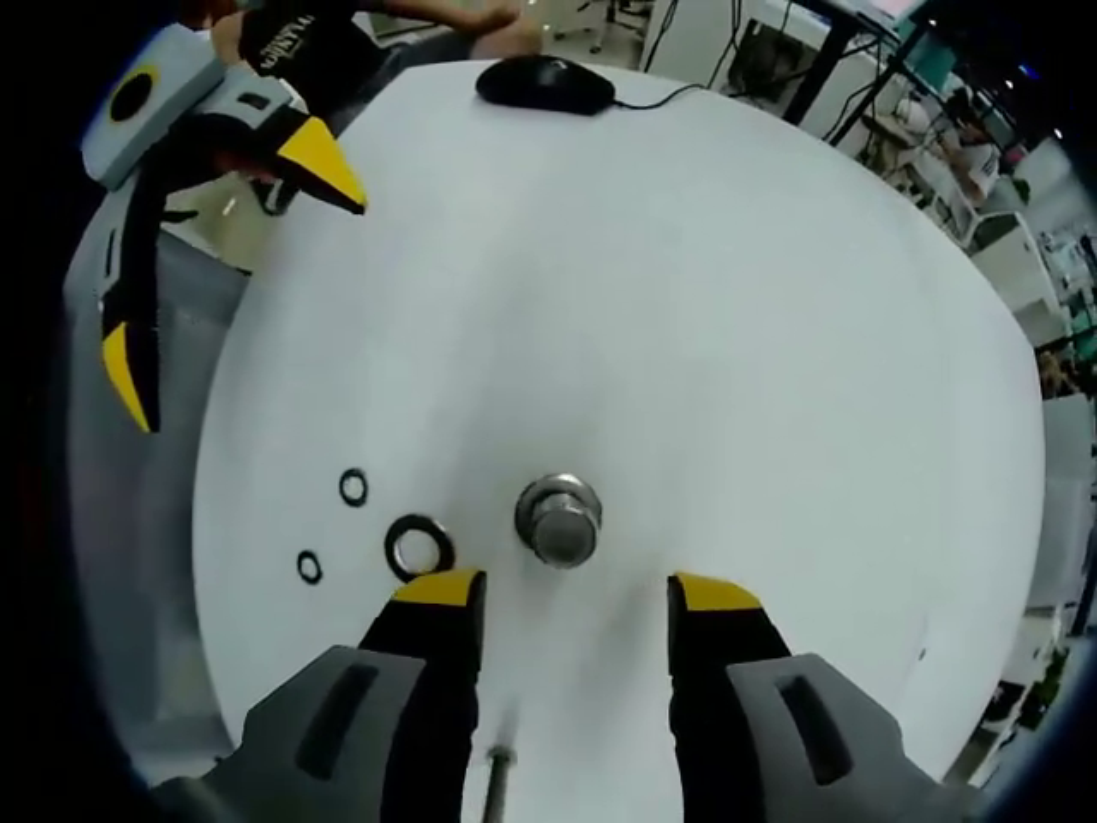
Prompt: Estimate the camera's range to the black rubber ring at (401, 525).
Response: About 15.4 centimetres.

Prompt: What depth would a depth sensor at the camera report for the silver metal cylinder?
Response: Somewhere near 9.4 centimetres.

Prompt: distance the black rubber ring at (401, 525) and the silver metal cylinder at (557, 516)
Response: About 9.9 centimetres.

